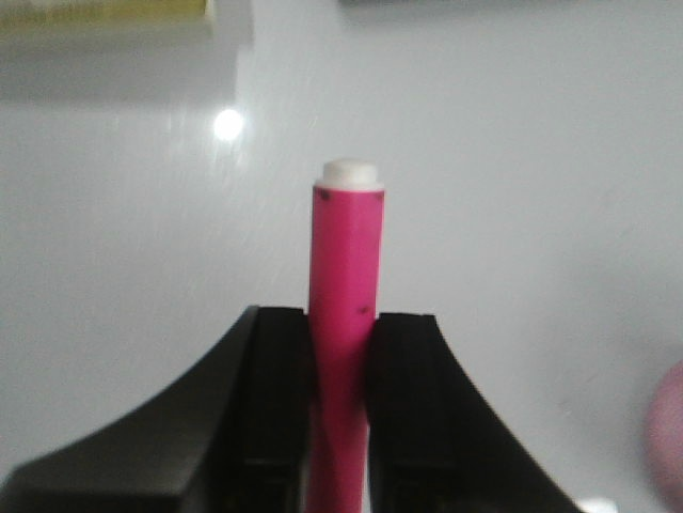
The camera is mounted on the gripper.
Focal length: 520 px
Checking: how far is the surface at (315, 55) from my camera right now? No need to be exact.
Approx. 28 cm
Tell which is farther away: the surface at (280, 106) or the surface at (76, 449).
The surface at (280, 106)
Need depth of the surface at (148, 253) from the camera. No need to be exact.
Approx. 26 cm
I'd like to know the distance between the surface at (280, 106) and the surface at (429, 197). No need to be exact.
Approx. 9 cm
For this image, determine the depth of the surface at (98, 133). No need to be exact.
Approx. 27 cm
